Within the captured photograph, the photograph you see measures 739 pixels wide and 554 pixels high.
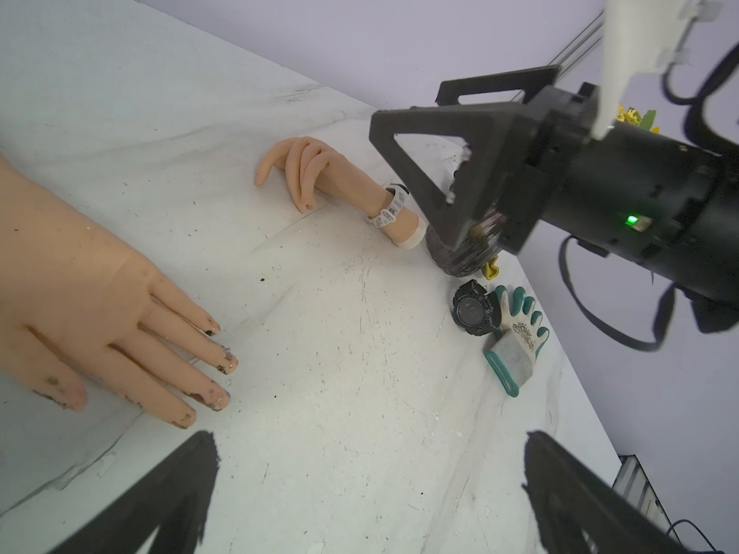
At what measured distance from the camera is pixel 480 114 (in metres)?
0.132

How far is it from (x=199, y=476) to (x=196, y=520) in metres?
0.011

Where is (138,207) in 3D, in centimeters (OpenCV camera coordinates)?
(-18.8, -5.3, 25.6)

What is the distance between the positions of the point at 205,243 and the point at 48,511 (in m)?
0.182

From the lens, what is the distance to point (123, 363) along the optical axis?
7.50 inches

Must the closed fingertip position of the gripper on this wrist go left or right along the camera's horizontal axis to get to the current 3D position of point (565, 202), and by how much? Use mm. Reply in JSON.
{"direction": "right", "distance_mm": 100}

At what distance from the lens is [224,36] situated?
430 mm

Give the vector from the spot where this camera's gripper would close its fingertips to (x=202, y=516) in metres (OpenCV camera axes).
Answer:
(-0.048, 0.014, -0.007)

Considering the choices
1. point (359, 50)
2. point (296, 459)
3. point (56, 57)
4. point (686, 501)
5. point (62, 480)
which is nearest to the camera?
point (62, 480)

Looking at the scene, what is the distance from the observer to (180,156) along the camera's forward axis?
11.75 inches

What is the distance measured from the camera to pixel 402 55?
543mm

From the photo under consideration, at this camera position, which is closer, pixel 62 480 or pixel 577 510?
pixel 577 510

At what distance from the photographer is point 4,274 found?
6.55 inches

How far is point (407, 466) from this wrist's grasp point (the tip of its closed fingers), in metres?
0.242

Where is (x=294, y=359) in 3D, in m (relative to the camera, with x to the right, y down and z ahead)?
(-0.066, 0.069, 0.280)

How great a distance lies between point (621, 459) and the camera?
23.73 inches

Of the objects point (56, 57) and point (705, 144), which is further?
point (56, 57)

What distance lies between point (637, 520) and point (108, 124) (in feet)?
1.272

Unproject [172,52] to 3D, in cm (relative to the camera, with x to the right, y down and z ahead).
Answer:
(-22.0, -23.5, 34.8)

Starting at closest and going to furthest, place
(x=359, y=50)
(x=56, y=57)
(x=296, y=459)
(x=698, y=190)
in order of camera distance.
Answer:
(x=698, y=190) < (x=296, y=459) < (x=56, y=57) < (x=359, y=50)

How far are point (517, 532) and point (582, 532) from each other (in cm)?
35.7

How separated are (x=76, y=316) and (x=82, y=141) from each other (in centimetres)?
15.3

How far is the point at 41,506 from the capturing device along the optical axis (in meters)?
0.164

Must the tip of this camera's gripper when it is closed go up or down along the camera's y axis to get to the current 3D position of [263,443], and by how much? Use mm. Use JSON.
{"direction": "down", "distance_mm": 68}

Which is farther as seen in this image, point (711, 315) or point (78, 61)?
point (78, 61)

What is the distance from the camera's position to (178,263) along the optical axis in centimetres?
25.5

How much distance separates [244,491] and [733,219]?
0.305 meters
